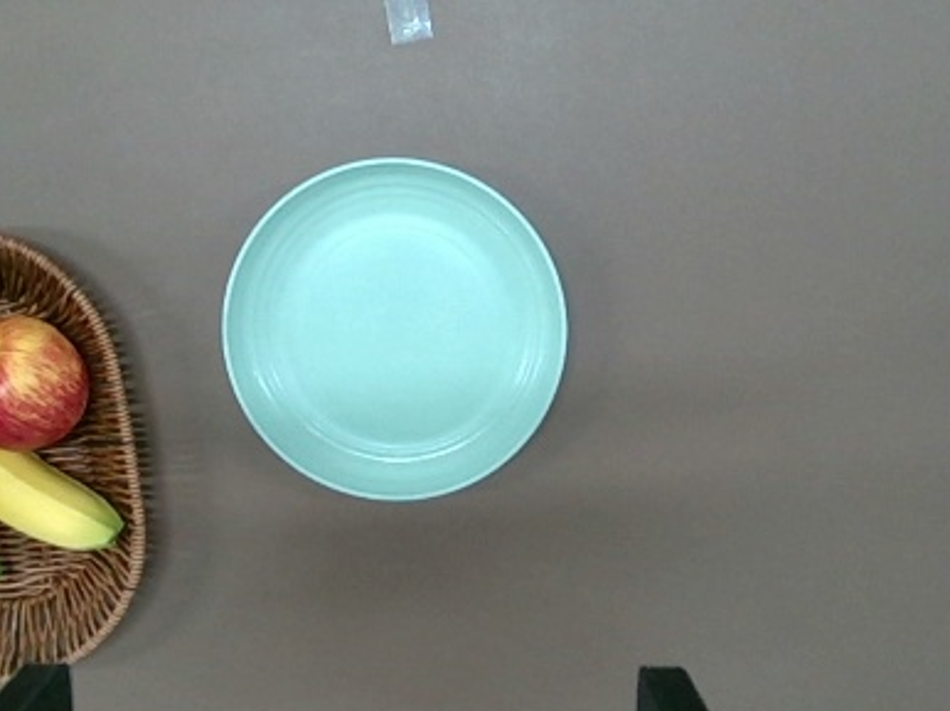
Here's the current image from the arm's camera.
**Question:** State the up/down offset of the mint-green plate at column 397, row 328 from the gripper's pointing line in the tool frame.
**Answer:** up 2.5 centimetres

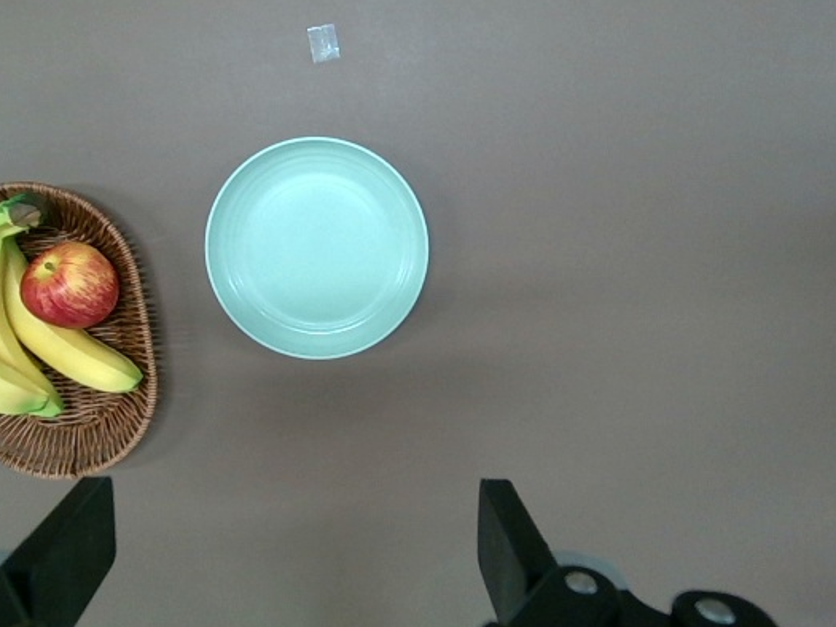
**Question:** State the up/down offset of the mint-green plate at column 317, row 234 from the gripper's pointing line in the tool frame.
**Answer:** up 4.9 centimetres

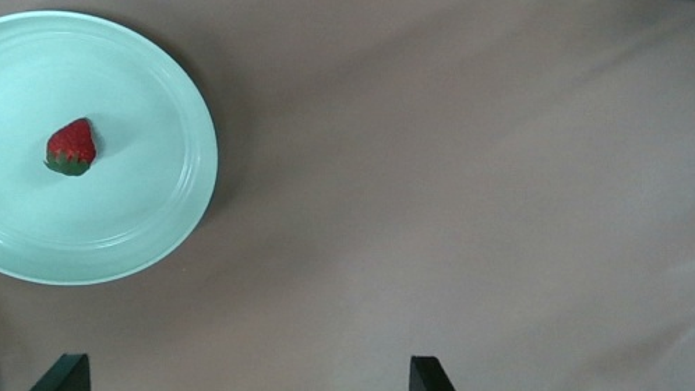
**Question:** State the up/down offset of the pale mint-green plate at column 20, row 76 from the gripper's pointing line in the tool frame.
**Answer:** up 10.2 centimetres

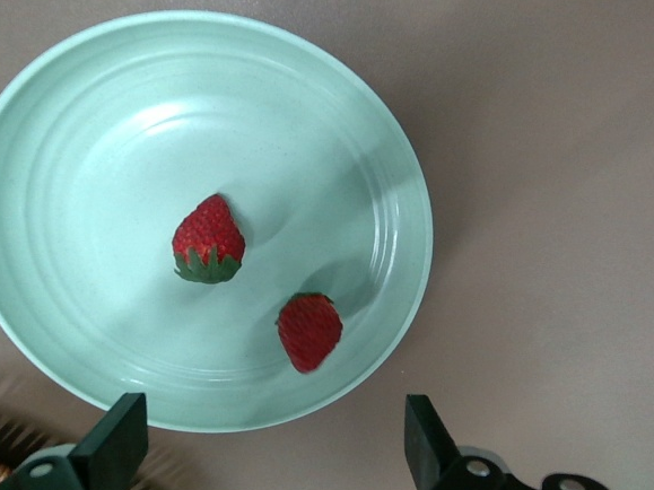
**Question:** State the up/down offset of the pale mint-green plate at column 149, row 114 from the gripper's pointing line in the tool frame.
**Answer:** up 11.3 centimetres

